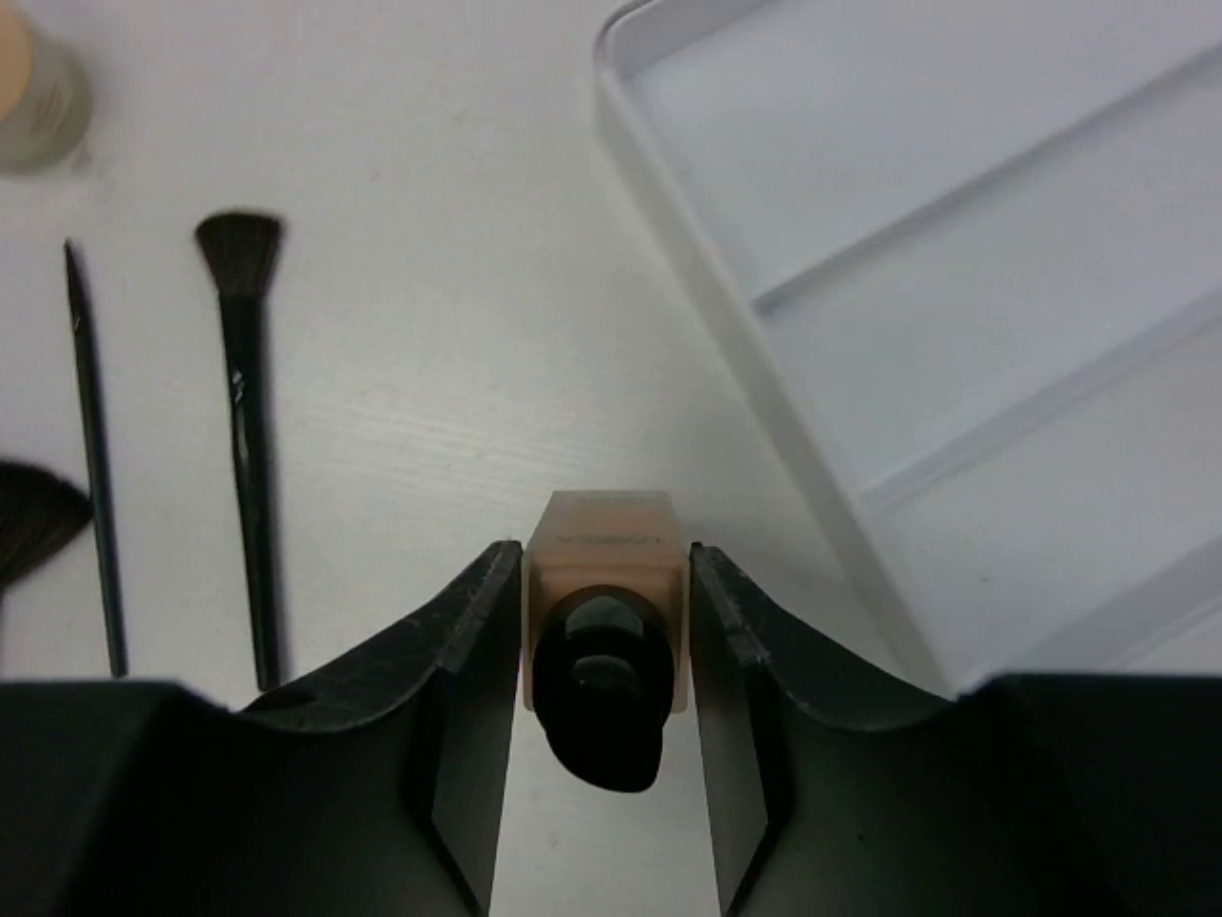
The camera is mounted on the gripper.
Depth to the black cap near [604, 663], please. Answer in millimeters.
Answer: About 108 millimeters.
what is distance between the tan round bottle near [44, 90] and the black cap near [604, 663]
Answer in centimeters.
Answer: Close to 29 centimeters.
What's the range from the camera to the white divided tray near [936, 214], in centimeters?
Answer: About 28 centimeters.
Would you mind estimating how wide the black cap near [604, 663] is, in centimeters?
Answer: Approximately 2 centimeters.
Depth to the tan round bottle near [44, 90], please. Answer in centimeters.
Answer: Approximately 26 centimeters.
